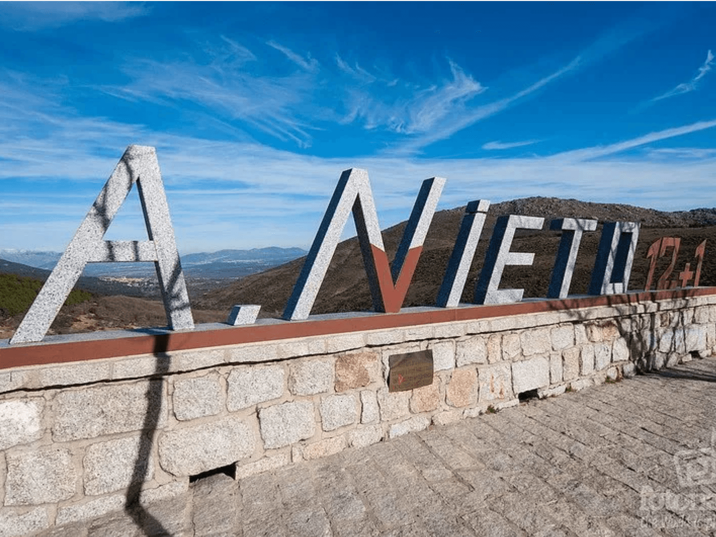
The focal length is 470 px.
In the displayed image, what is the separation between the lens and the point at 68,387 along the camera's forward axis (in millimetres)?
3267

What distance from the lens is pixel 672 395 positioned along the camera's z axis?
5.81 metres

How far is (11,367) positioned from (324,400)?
227 cm

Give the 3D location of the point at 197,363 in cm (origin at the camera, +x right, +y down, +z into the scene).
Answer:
(-122, 73, 364)

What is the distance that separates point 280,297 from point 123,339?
3176 cm

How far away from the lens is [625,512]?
3168mm

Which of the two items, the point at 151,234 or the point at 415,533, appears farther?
the point at 151,234

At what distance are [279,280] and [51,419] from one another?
38365 millimetres

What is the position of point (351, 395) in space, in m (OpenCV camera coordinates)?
(-0.05, 1.16, 4.32)

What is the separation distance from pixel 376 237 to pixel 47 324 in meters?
2.86

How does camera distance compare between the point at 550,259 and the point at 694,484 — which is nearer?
the point at 694,484

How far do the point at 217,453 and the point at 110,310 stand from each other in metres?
7.01

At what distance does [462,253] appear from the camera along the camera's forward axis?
17.3ft

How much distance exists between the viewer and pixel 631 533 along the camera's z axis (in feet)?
9.61

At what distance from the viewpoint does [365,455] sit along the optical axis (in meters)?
4.18

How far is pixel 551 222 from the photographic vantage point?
6202mm

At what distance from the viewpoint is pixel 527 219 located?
5821mm

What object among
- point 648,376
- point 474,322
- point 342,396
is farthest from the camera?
point 648,376

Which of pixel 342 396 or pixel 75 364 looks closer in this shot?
pixel 75 364

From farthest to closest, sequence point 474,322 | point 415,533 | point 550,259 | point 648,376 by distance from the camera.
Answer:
point 550,259 > point 648,376 > point 474,322 > point 415,533

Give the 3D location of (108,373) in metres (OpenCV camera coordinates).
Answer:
(-1.74, 0.73, 3.35)

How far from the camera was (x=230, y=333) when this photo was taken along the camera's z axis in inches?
150

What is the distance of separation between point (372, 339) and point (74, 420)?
2.39 metres
